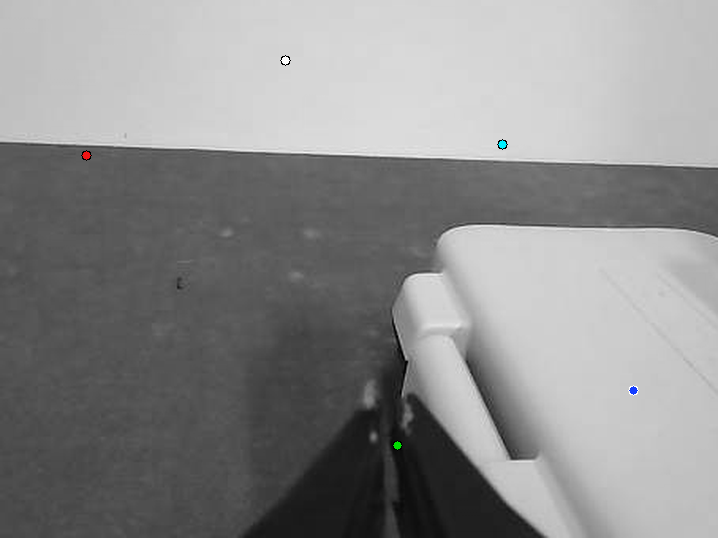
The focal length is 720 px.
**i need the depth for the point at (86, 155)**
The camera is 667 millimeters from the point at (86, 155).

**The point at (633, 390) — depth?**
That's 245 millimeters.

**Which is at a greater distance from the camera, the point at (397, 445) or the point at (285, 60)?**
The point at (285, 60) is deeper.

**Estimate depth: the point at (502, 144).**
Depth: 753 millimeters.

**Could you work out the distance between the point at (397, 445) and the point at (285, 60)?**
Roughly 619 millimeters in a straight line.

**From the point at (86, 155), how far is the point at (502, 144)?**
Roughly 410 millimeters.

